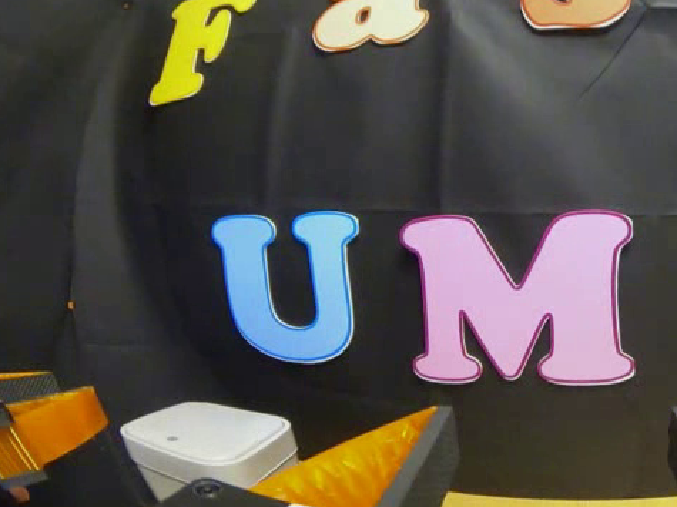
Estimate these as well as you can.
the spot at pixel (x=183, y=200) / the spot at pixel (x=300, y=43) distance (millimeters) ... 465
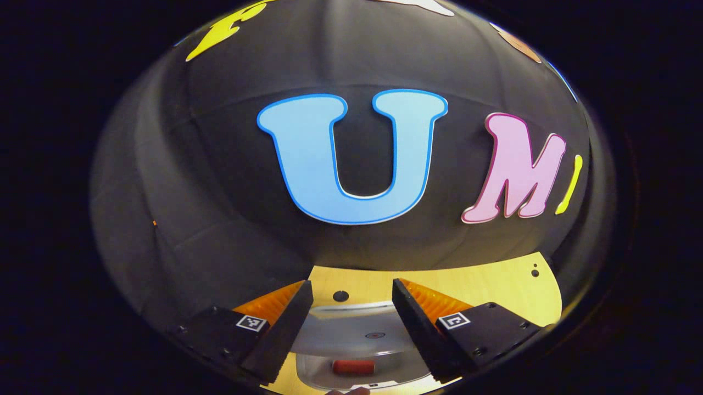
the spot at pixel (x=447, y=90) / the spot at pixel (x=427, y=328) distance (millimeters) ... 358
